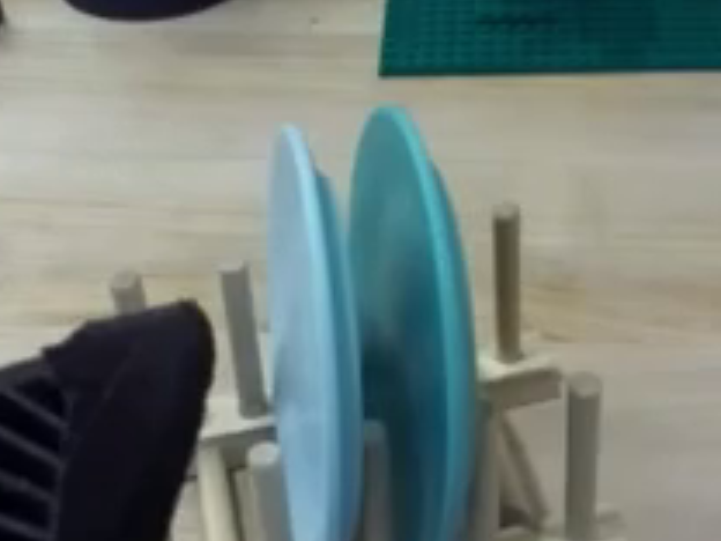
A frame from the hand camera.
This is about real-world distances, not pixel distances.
Input: Point (216, 261) is how far from point (421, 383)?
Output: About 18.3cm.
Input: Which one is more distant from the lens: point (421, 383) or point (216, 261)?
Output: Point (216, 261).
Input: Between point (178, 140) and point (618, 324), what's the distance?
Output: About 19.1cm.
Input: Depth estimate for point (178, 140), please.
Output: About 49.5cm.
Input: How far does point (410, 168) lie from the point of view of this shot?
Output: About 27.8cm.
Input: Which lies at the greater depth: point (618, 324) or point (341, 185)?
Output: Point (341, 185).
